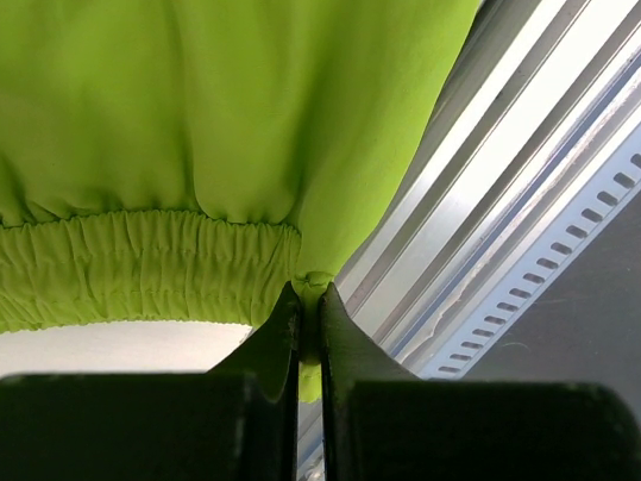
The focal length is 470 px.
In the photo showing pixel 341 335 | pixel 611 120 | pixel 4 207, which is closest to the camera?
pixel 341 335

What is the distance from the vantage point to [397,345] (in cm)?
25.8

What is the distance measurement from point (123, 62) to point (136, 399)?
0.135 meters

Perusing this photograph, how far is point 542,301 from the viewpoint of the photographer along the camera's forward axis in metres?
0.274

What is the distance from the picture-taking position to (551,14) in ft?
0.538

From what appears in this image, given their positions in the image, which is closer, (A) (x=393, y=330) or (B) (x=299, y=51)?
(B) (x=299, y=51)

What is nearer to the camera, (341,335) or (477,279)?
(341,335)

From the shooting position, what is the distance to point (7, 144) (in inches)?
5.66

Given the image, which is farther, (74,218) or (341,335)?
(74,218)

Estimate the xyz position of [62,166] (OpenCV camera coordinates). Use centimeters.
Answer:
(-8.6, -2.5, 14.9)

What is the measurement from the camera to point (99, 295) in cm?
15.6

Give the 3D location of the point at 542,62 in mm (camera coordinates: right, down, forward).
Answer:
(86, -69, 175)

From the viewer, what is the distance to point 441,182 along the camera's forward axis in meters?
0.197

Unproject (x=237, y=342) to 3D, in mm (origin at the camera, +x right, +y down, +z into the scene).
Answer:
(-40, 49, 217)

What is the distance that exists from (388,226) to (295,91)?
8.2 cm

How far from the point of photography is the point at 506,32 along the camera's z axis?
164mm

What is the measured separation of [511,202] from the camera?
21.5 cm

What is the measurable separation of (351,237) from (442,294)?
0.117 meters

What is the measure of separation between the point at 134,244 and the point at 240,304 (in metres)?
0.043

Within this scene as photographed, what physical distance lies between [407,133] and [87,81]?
100mm

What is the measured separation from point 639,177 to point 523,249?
6.8 cm

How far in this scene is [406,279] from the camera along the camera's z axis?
0.227m

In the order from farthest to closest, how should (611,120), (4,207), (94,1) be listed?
(611,120) > (4,207) > (94,1)
